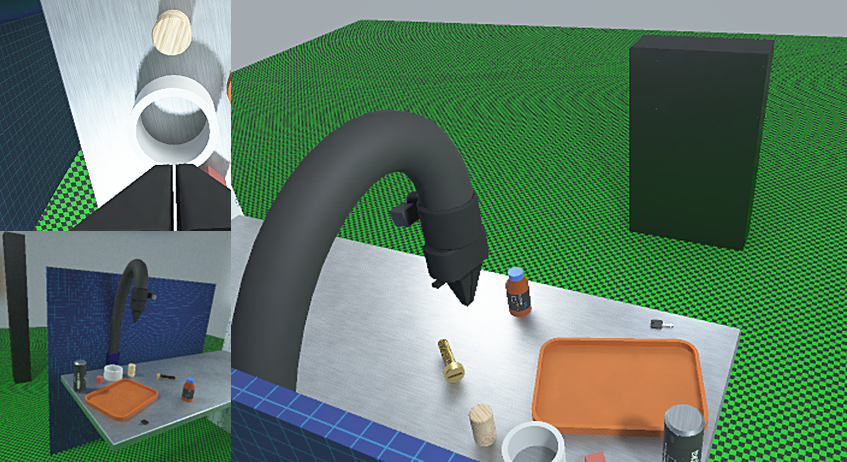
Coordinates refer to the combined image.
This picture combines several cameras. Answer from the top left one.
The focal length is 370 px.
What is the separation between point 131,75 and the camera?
41.3 centimetres

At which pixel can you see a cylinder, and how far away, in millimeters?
[172, 32], 328 millimeters

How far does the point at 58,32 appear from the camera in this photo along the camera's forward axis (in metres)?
0.409

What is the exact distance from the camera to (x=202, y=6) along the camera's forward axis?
1.216 feet

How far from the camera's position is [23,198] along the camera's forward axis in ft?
2.385

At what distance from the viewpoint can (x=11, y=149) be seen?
2.325 feet

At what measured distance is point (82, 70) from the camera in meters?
0.420
